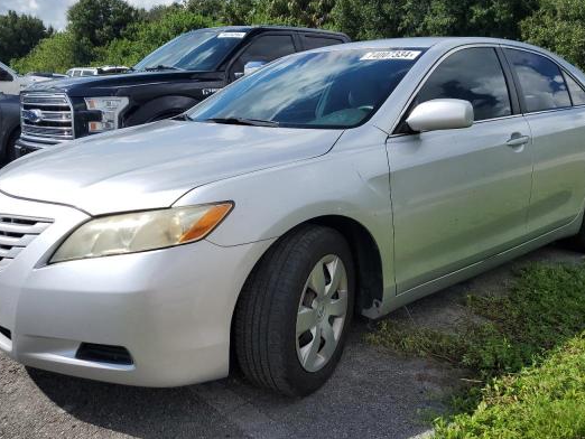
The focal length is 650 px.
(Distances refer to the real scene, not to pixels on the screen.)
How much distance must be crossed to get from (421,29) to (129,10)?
38.3 m

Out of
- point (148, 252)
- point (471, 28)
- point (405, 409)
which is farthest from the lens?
point (471, 28)

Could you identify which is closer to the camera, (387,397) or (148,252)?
(148,252)

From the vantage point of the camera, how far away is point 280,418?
2.63 metres

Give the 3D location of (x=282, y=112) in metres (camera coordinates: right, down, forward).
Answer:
(-0.05, -0.57, 3.41)

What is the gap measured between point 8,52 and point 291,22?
2251 inches

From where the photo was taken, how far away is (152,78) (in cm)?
640

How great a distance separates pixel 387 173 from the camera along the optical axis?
2984 mm

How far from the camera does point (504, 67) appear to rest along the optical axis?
13.1ft

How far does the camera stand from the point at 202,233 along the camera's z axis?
91.9 inches

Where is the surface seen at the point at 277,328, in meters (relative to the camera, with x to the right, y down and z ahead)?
(-0.06, 0.42, 2.49)

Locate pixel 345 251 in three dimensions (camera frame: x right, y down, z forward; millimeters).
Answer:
(235, 141, 2858)

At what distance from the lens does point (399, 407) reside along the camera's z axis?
2.70 metres

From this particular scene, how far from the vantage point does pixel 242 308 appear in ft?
8.18

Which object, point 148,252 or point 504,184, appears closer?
point 148,252

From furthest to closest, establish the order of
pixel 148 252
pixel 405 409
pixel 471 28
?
pixel 471 28
pixel 405 409
pixel 148 252

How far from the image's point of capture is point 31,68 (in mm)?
61923

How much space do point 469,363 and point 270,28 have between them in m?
5.37

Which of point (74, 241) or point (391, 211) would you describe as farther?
point (391, 211)

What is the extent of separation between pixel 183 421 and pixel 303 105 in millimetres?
1693

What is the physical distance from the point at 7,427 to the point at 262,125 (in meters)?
1.75

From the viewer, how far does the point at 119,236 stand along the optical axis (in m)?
2.31

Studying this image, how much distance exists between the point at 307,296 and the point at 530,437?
3.26 feet
